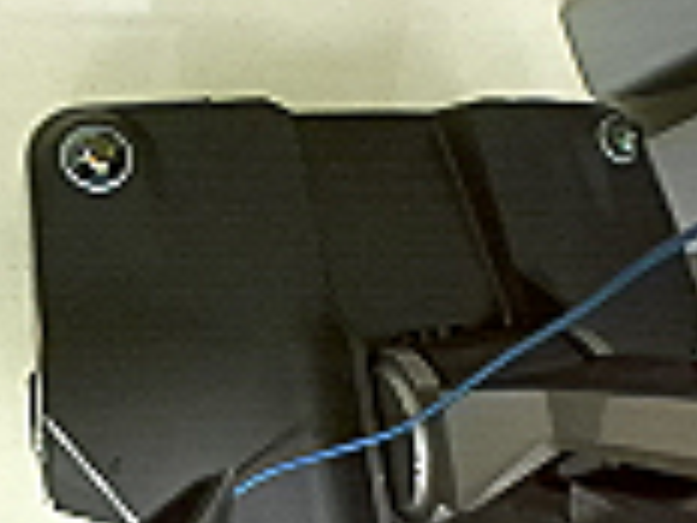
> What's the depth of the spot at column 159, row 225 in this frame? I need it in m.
Somewhere near 0.427 metres.
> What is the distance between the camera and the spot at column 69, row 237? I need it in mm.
It's roughly 402 millimetres from the lens.
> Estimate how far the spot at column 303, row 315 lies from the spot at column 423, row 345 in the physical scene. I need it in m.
Looks like 0.100 metres.
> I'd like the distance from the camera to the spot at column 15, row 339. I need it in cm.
Its depth is about 62.4 centimetres.
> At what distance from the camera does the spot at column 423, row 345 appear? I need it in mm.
398 millimetres from the camera.
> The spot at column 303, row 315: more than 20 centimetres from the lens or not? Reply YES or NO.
YES
